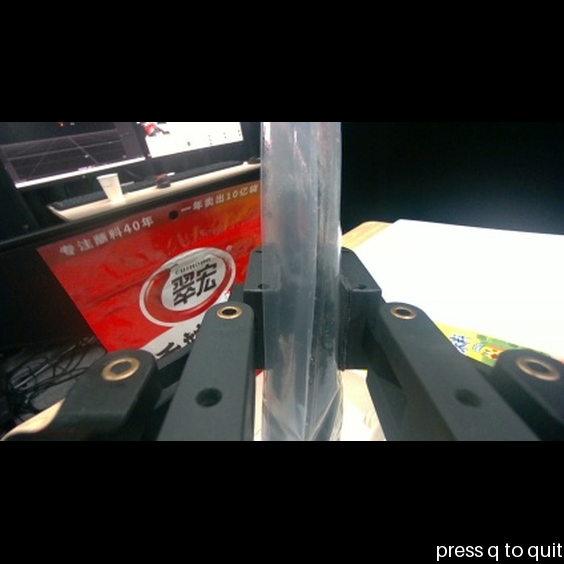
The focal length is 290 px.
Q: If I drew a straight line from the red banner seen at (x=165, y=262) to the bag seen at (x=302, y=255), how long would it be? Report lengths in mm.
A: 168 millimetres
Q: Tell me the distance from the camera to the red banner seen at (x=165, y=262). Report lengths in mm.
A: 216 millimetres
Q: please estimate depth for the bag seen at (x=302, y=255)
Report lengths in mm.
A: 76 millimetres
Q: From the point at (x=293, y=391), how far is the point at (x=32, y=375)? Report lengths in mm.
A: 1841 millimetres
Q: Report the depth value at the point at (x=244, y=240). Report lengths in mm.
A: 255 millimetres
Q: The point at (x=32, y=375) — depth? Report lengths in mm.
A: 1398 millimetres
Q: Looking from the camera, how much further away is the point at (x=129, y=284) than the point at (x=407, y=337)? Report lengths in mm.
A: 137 millimetres
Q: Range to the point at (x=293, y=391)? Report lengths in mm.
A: 87 millimetres
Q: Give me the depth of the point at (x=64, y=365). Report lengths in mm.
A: 1431 millimetres
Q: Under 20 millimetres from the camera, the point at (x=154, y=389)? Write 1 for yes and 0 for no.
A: 0
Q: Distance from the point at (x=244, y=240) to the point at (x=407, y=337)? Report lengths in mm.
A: 203 millimetres
